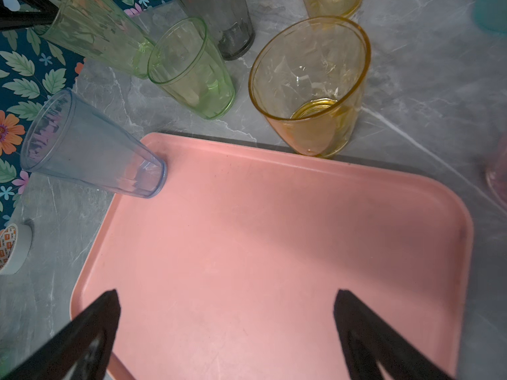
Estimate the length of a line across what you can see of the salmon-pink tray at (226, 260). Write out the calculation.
Real size ≈ 40.0 cm
Edge pixels: (90, 250), (464, 298)
Size in pixels = √((464 − 90)² + (298 − 250)²) = 377 px
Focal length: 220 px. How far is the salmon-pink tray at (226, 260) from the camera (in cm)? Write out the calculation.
Distance from the camera = focal length × real size ÷ size in pixels = 220 × 40.0 ÷ 377 = 23.3 cm
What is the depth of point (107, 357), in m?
0.088
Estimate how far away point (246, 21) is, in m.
0.300
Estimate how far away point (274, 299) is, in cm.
20.1
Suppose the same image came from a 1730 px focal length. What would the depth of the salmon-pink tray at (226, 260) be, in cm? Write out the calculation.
Distance from the camera = focal length × real size ÷ size in pixels = 1730 × 40.0 ÷ 377 = 183.6 cm
